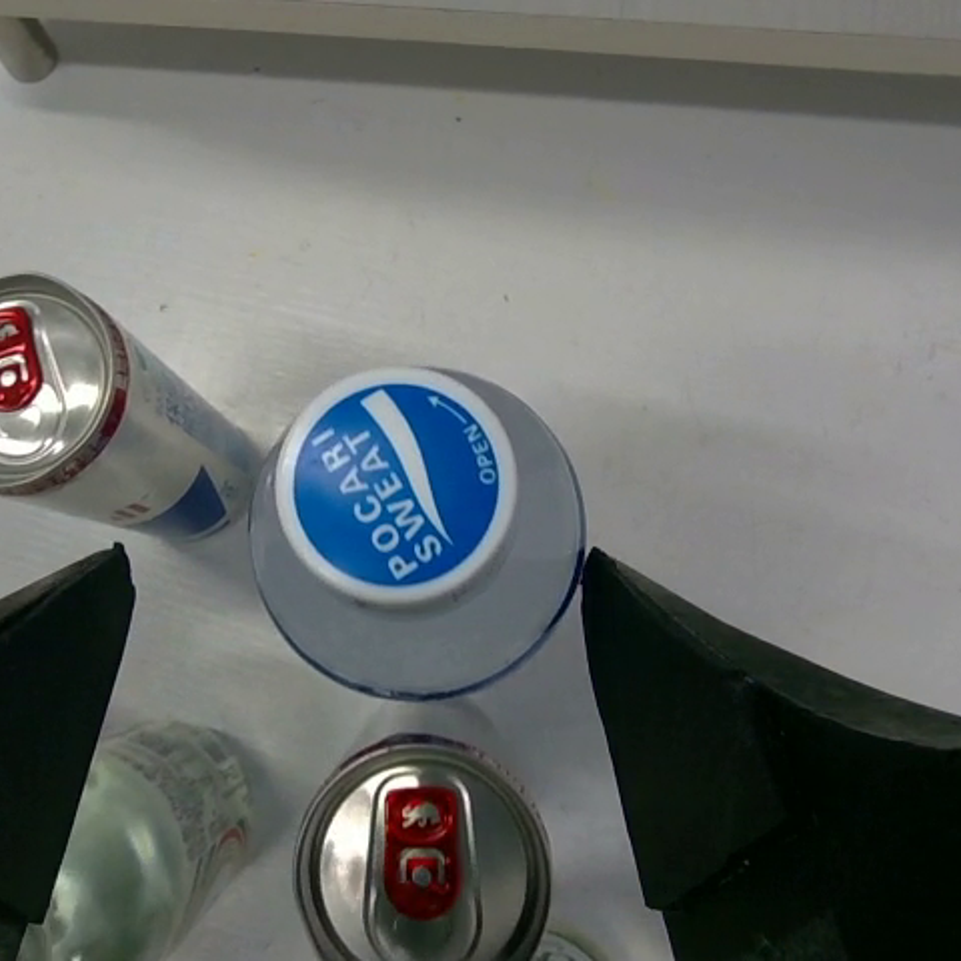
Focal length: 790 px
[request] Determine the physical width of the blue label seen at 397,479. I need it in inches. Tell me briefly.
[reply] 0.9 in
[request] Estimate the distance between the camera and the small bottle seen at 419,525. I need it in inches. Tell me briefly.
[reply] It's roughly 3.6 in from the lens.
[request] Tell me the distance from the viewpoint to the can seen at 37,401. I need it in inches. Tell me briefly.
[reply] That's 7.0 in.
